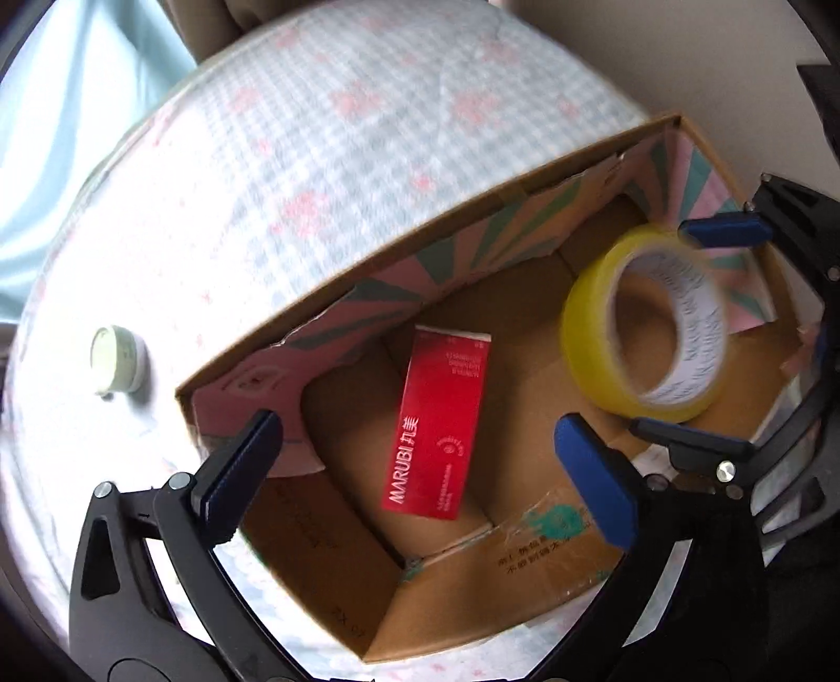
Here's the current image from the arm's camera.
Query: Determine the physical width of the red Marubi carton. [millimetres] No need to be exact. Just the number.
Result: 41
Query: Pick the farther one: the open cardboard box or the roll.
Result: roll
